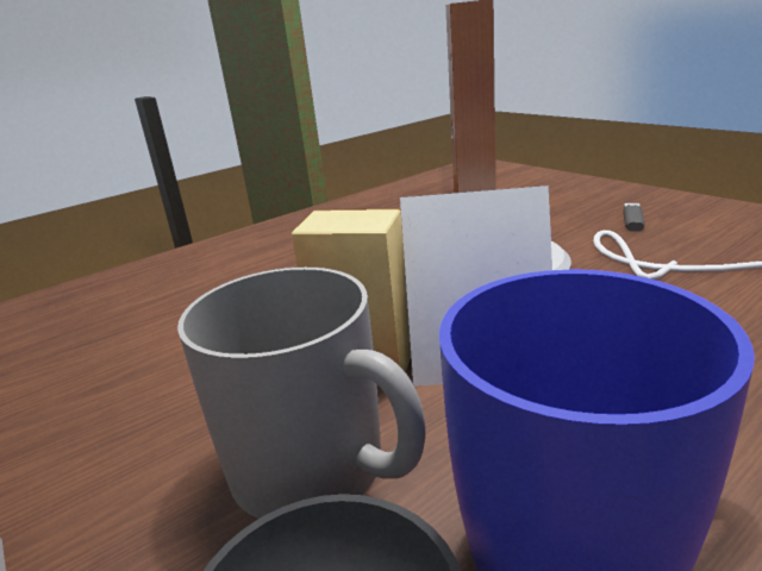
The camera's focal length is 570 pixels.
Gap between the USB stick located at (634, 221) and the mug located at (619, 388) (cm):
27
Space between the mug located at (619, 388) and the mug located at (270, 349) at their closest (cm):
1
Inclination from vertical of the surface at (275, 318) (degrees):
1
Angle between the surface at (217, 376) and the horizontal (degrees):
90
